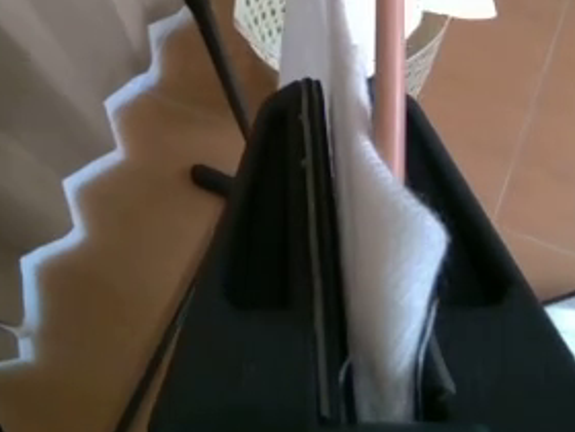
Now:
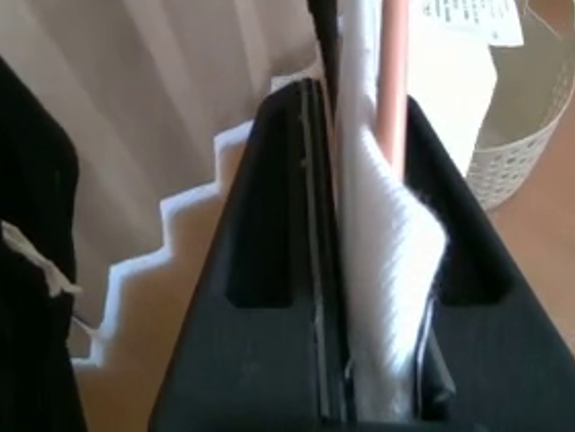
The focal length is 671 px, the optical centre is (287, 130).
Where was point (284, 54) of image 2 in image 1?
[155, 1]
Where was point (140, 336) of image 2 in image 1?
[69, 322]
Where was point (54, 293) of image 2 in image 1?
out of view
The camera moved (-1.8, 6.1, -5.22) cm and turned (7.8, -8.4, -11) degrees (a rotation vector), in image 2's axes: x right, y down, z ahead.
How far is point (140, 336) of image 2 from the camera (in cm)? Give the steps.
Match in image 1: (69, 322)
Lens distortion: small
Corrected for the turn = (69, 322) rotated by (-7.8, 8.4, 11) degrees = (125, 378)
Disparity in y = 378 - 336 = 42 px
Pixels from centre = 378 - 130 = 248 px
Depth = (focal length * move down - pixels from centre * move ahead) / disparity = (671 * 6.1 - 248 * (-5.22)) / 42 = (4093.1 - (-1294.56)) / 42 = 5387.66 / 42 = 128.3 cm
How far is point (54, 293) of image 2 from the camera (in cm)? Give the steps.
Match in image 1: out of view, so can't triangulate
Depth ≈ 55.0 cm
